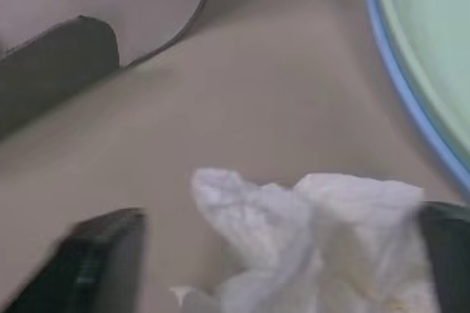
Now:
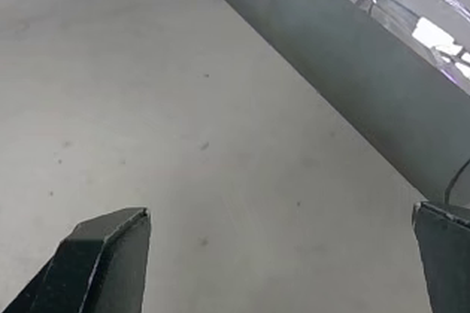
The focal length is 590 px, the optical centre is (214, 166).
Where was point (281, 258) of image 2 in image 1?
out of view
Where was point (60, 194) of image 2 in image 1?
out of view
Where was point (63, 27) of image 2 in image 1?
out of view
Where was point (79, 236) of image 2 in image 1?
on the gripper
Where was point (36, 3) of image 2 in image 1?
out of view
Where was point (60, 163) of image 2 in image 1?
out of view
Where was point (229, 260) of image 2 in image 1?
out of view
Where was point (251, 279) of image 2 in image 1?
out of view
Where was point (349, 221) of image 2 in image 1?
out of view
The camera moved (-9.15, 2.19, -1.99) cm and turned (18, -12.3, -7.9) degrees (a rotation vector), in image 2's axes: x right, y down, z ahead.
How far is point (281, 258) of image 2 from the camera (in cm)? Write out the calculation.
In image 1: out of view, so can't triangulate
Depth ~ 13.7 cm
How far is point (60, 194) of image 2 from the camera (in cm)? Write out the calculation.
In image 1: out of view, so can't triangulate
Depth ~ 15.4 cm
